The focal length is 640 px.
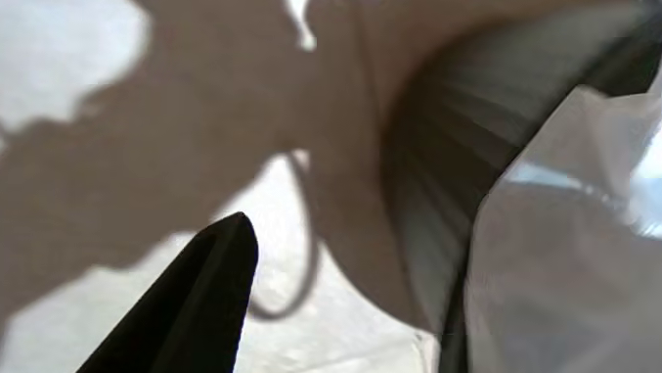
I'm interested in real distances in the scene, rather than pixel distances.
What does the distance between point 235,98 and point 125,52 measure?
70 mm

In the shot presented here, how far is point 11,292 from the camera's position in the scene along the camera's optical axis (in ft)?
1.559

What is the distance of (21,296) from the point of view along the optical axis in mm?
477

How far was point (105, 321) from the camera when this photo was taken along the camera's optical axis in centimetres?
48.9

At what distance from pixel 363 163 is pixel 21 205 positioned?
22.8cm

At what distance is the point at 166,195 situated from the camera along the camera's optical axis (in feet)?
1.535

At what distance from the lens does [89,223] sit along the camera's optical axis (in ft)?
1.538

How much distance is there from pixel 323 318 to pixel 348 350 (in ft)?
0.119

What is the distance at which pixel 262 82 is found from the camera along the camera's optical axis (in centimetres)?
45.4

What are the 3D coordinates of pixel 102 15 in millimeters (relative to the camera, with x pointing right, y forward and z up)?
(-135, 433, 102)

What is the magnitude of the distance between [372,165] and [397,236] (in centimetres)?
5.6

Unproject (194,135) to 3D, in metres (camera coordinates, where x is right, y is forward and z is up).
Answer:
(-0.088, 0.459, 0.033)

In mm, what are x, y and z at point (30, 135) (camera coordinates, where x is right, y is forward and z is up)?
(-185, 448, 30)

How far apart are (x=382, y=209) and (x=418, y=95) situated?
9.2 centimetres

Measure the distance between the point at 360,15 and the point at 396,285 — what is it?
0.203 m

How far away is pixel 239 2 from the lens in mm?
437

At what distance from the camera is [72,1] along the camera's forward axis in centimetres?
42.9

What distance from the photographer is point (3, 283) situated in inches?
18.63
